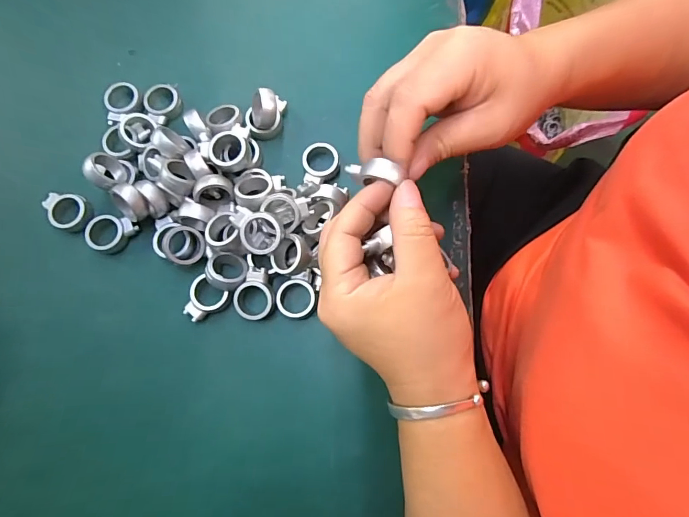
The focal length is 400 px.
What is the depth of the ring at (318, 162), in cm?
28.7
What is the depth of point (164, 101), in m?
0.295
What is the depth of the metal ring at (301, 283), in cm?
26.6
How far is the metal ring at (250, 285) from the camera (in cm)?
26.4
